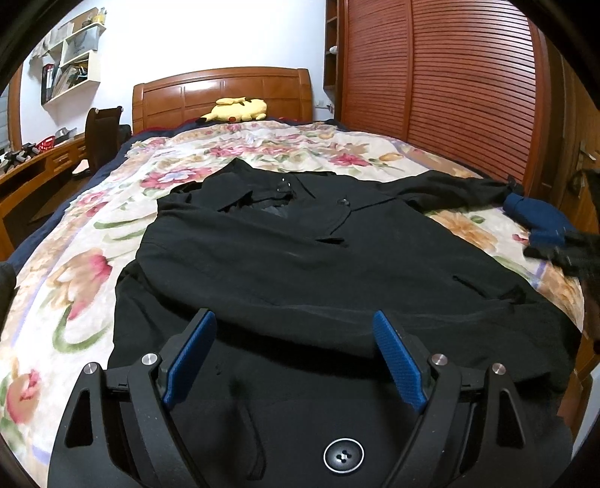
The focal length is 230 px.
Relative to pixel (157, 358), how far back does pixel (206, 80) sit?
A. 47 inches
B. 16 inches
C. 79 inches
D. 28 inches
A
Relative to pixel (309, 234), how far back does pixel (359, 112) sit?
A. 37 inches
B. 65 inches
A
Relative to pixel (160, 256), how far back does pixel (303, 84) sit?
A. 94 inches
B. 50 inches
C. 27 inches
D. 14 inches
B
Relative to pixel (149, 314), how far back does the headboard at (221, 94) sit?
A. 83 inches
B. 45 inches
B
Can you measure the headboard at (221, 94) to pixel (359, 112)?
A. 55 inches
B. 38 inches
B
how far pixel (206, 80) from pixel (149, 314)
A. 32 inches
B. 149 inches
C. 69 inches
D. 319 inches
C
